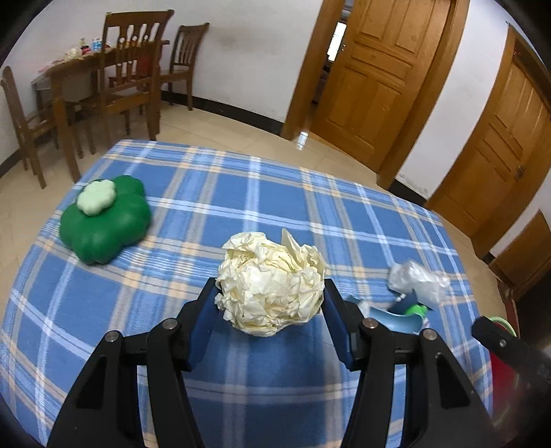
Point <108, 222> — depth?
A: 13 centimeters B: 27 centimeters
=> A: 13 centimeters
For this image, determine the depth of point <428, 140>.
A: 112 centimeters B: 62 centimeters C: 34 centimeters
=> A: 112 centimeters
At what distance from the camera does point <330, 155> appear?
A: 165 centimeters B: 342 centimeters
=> A: 165 centimeters
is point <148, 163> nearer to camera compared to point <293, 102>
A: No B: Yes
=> B: Yes
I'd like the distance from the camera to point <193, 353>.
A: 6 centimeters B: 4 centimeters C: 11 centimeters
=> A: 6 centimeters
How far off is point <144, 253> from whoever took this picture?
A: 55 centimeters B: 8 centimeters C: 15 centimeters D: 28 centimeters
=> C: 15 centimeters
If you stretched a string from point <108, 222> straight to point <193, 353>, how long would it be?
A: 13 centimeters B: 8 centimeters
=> A: 13 centimeters
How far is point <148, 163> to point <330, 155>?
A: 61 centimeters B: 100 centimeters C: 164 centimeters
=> C: 164 centimeters
